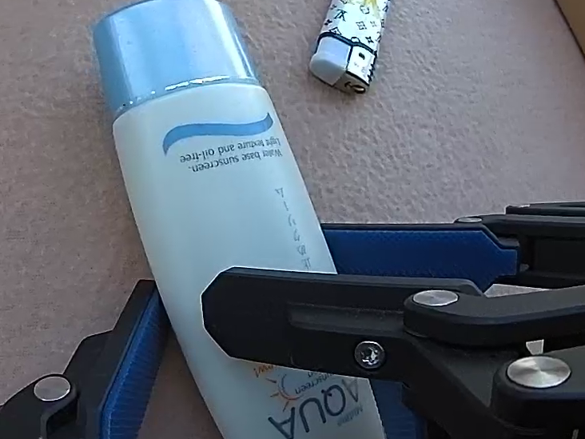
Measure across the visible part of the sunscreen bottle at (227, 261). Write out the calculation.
Real size ≈ 4.1 cm
Endpoints: (157, 288), (320, 228)
Size in the image = sqrt((320 - 157)^2 + (288 - 228)^2) = 174 px
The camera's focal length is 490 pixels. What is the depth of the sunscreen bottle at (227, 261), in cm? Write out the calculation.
Depth = focal length * real size / size in the image = 490 * 4.1 / 174 = 11.5 cm
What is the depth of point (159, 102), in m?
0.113
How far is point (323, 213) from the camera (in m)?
0.152
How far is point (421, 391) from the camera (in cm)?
6.4
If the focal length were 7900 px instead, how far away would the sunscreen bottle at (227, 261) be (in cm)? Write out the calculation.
Depth = focal length * real size / size in the image = 7900 * 4.1 / 174 = 186.1 cm
